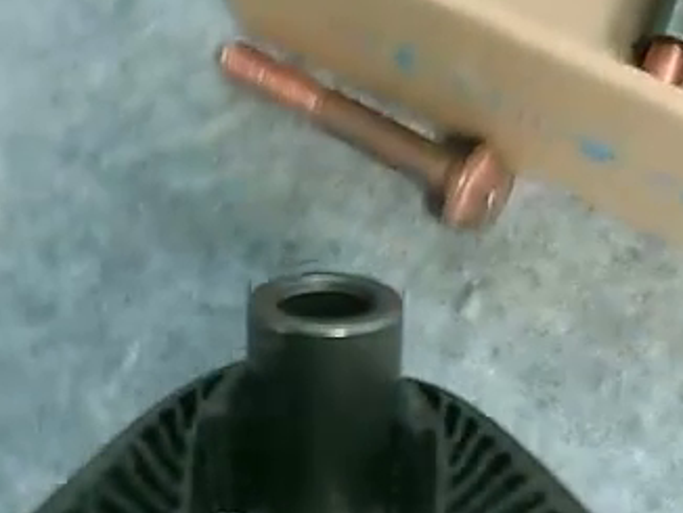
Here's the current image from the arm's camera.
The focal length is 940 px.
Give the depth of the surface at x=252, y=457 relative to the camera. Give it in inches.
4.4 in
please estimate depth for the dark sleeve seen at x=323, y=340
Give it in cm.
10.0 cm
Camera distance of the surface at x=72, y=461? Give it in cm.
19.9 cm
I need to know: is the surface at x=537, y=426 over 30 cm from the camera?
no
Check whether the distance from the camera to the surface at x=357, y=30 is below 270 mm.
yes
